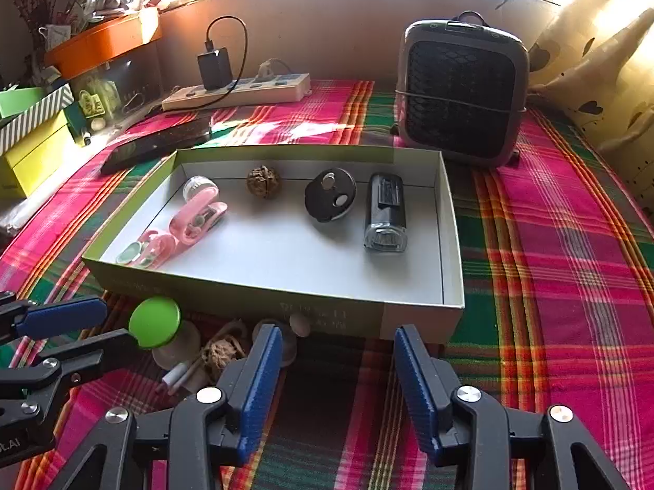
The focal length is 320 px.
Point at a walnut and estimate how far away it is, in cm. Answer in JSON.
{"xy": [263, 181], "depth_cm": 24.2}
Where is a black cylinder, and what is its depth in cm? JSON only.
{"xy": [385, 211], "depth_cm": 20.7}
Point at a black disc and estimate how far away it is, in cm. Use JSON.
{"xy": [330, 195], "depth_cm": 22.8}
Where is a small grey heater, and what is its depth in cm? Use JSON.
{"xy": [462, 89], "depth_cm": 23.2}
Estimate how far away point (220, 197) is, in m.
0.265
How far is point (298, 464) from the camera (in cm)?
12.4
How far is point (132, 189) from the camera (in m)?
0.301
